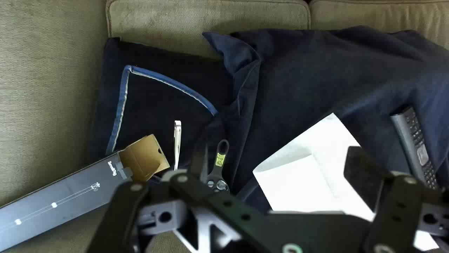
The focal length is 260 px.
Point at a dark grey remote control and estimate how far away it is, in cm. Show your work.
Location: (406, 121)
Endpoints: (405, 154), (425, 146)
Size in the image = √((425 − 405)² + (154 − 146)²) = 22 px
Actual size ≈ 3.8 cm
Depth = focal length × actual size ÷ size in the image = 260 × 3.8 ÷ 22 = 44.9 cm
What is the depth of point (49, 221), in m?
0.556
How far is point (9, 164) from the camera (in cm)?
59.0
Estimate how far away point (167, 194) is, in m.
0.112
